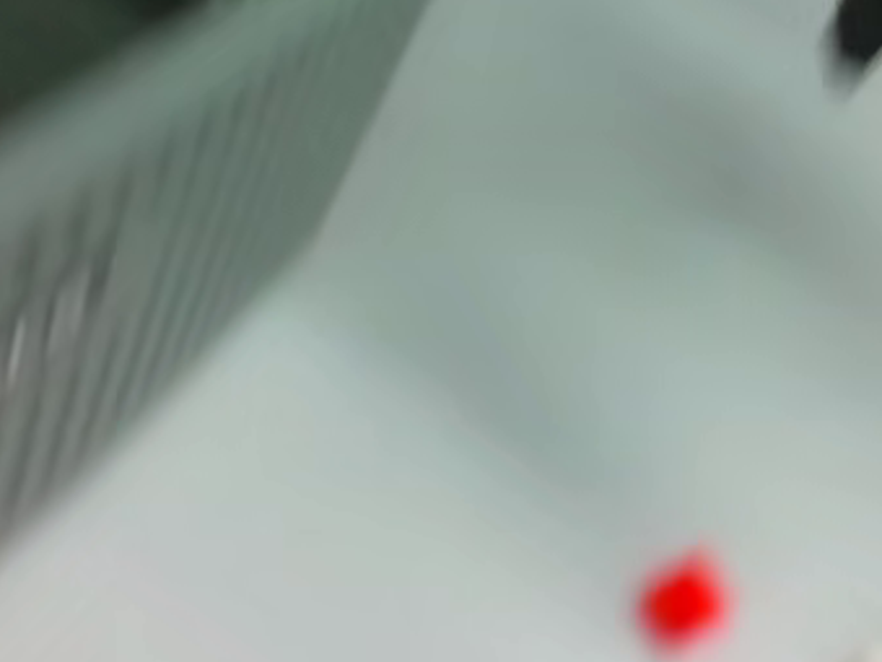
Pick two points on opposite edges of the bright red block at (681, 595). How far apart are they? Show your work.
Real size ≈ 1.7 cm
Opposite edges: (667, 567), (702, 636)
Size in pixels = √((702 − 667)² + (636 − 567)²) = 77 px
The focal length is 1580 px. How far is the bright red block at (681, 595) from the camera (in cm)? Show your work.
Depth = focal length × real size ÷ size in pixels = 1580 × 1.7 ÷ 77 = 34.9 cm
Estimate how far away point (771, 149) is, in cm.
50.9
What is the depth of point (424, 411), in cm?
39.1
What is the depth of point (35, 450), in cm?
28.3
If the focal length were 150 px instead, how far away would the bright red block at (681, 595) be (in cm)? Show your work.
Depth = focal length × real size ÷ size in pixels = 150 × 1.7 ÷ 77 = 3.3 cm
